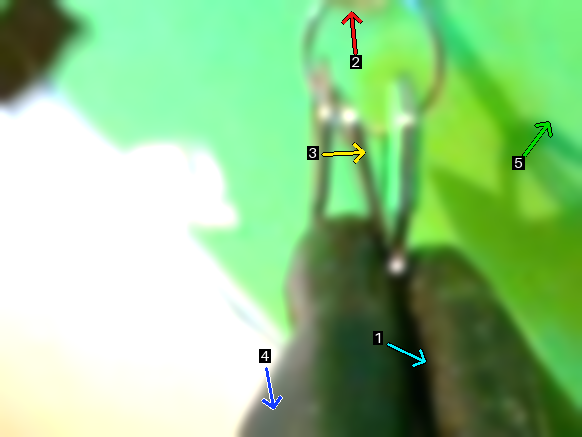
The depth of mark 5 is 11 centimeters.
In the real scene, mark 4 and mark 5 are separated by 7 centimeters, point to point.
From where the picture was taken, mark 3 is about 11 centimeters away.
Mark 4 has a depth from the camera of 6 centimeters.
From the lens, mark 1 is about 7 centimeters away.
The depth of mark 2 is 11 centimeters.
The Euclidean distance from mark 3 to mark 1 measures 4 centimeters.
